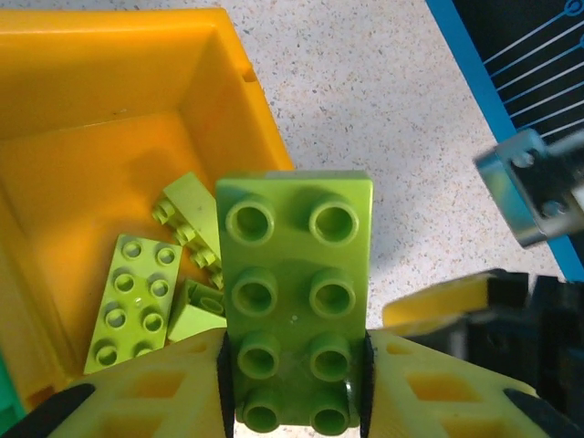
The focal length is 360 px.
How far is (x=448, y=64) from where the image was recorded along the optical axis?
383 millimetres

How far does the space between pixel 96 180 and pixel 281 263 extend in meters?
0.156

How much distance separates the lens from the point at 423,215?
31.0cm

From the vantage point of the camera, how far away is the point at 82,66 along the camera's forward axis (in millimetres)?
145

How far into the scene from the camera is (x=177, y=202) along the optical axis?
17.7 centimetres

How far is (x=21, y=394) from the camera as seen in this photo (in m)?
0.097

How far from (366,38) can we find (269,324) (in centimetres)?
32.1

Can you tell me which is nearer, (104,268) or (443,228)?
(104,268)

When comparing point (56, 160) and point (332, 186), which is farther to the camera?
point (56, 160)

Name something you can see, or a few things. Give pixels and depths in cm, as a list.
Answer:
- lime green brick [293,273]: 7.6 cm
- speckled table [384,109]: 31.7 cm

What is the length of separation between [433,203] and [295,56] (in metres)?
0.175

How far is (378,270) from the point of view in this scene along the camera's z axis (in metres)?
0.272

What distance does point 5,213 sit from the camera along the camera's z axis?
149 millimetres

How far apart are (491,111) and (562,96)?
0.071m

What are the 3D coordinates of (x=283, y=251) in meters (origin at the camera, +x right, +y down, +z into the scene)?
(-0.002, 0.007, 0.075)

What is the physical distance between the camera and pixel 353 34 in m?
0.320

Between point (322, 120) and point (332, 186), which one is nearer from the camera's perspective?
point (332, 186)

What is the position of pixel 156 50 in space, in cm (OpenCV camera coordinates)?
(-6.0, -7.5, 15.6)
